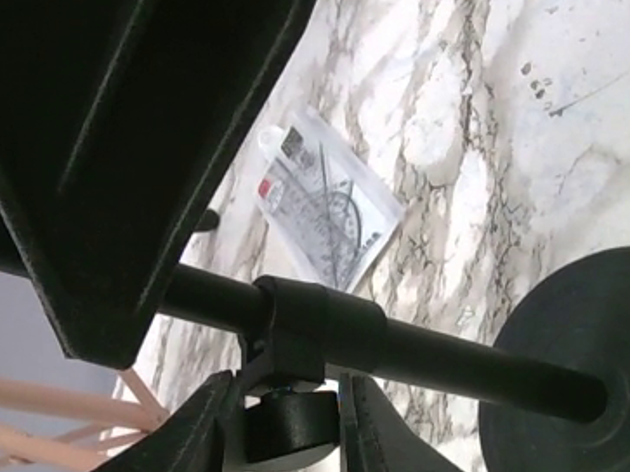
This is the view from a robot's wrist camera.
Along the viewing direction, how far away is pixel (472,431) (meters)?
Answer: 0.283 m.
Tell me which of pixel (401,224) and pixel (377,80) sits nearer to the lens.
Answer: Pixel (401,224) is nearer the lens.
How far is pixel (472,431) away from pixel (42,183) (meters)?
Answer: I get 0.222 m.
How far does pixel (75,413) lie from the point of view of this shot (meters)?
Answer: It's 0.448 m away.
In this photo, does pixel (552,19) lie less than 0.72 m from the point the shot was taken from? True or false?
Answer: true
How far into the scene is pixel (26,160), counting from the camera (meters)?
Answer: Around 0.115 m.
